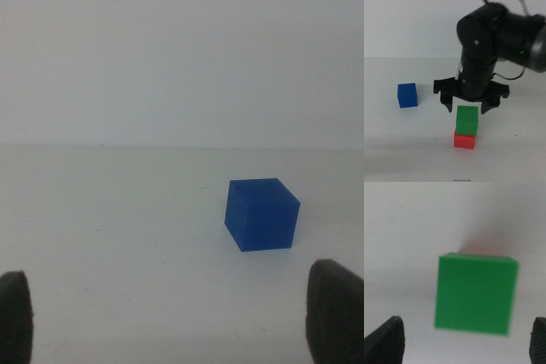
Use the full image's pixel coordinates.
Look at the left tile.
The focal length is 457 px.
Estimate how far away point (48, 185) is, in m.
0.562
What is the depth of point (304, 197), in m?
0.552
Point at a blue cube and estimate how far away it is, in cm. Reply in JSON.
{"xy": [262, 213], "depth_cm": 42.2}
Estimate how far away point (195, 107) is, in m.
0.646
